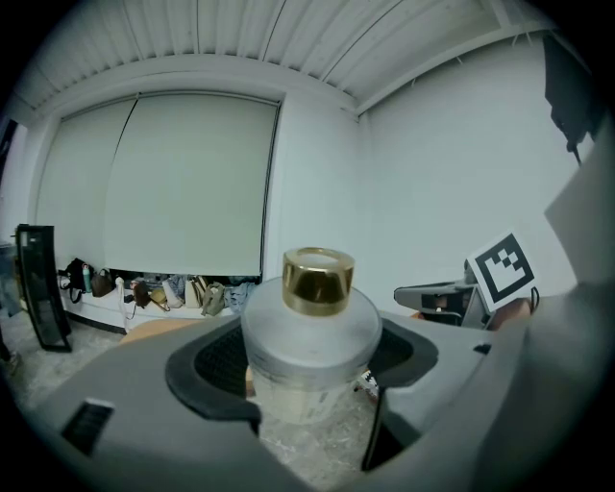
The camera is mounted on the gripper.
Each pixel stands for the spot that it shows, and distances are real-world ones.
<question>Next, the distance between the spot at column 346, row 197 and the spot at column 220, row 126. Round it.</question>
<answer>5 feet.</answer>
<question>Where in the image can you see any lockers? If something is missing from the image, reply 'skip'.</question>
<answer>skip</answer>
<question>The upright container at pixel column 309, row 339: more than 0.15 feet from the lens or not? If something is missing from the image, reply 'skip'.</question>
<answer>Yes.</answer>
